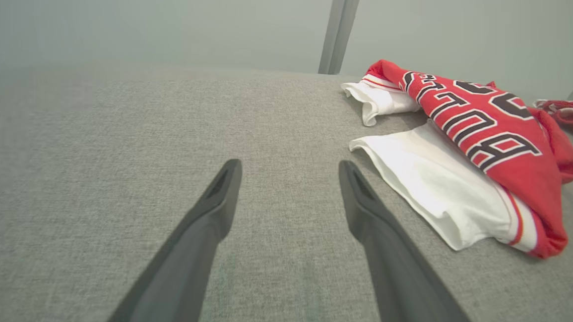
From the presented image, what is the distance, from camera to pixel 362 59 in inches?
27.62

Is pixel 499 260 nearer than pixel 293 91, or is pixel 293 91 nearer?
pixel 499 260

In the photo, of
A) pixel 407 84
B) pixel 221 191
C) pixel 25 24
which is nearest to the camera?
pixel 221 191

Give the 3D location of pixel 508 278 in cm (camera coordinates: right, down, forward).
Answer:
(14.7, 7.8, 15.7)

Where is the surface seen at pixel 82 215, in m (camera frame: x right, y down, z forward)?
(-0.130, 0.035, 0.148)

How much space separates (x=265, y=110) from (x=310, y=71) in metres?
0.48

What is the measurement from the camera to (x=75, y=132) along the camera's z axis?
20.1 centimetres

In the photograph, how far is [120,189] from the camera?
0.17 metres

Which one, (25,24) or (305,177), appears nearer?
(305,177)

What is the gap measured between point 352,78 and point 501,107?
209 millimetres

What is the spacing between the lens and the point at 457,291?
0.483 ft

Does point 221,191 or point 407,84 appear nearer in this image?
point 221,191

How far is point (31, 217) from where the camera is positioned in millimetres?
143

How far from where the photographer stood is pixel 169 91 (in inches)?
10.60

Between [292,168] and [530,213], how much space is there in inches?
6.80

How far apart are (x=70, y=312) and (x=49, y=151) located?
134 millimetres

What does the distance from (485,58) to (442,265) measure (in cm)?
88.7

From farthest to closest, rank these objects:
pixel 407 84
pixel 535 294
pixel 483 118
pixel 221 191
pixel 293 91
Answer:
1. pixel 293 91
2. pixel 407 84
3. pixel 483 118
4. pixel 535 294
5. pixel 221 191

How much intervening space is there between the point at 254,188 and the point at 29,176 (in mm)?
163

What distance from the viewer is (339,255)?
0.15 meters

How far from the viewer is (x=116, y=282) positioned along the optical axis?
0.13 metres

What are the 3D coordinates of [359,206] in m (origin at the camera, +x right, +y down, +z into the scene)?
(0.026, 0.016, 0.086)

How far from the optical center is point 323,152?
0.719ft
